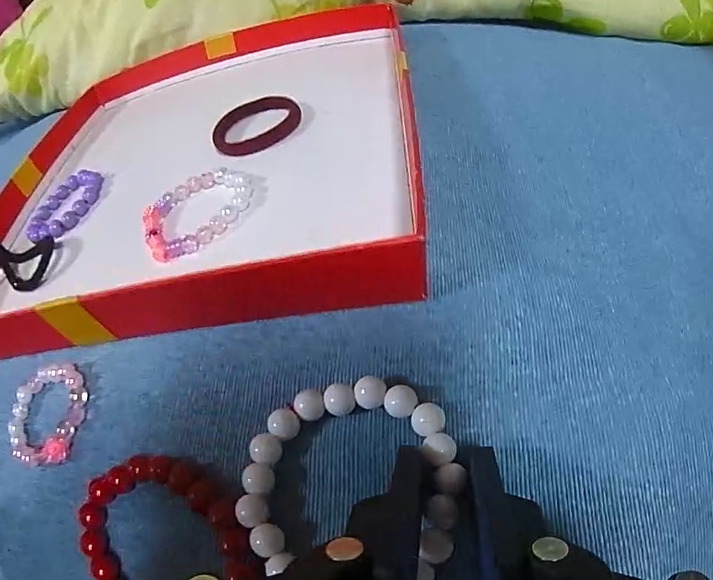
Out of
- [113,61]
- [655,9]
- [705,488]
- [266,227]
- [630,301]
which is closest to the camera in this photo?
[705,488]

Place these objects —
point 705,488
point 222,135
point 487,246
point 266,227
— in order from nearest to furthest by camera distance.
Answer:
point 705,488 < point 487,246 < point 266,227 < point 222,135

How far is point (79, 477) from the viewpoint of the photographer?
0.14 meters

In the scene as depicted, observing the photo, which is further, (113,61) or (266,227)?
(113,61)

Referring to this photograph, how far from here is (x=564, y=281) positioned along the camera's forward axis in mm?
157

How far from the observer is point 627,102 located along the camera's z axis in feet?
0.78

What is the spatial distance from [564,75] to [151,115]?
0.949 ft

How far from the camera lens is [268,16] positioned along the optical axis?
1.092ft

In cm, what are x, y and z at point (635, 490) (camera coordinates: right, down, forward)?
(7.7, 5.6, 10.5)

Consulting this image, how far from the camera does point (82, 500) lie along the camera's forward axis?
13.4 cm

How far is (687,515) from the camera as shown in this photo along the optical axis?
96mm

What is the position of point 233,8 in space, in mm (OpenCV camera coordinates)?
(-113, -236, 332)

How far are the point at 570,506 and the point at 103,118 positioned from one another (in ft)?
1.37

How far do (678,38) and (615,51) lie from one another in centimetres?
9.5

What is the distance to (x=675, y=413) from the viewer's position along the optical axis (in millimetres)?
117

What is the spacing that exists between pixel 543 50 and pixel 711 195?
0.18 metres

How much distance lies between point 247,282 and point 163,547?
0.291ft

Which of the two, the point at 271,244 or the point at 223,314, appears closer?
the point at 223,314

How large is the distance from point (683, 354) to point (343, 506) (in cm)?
12.3

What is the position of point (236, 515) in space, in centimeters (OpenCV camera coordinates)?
(-3.6, 6.2, 11.8)

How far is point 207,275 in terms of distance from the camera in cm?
14.5

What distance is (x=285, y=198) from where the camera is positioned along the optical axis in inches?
8.02

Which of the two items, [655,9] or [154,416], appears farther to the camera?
[655,9]
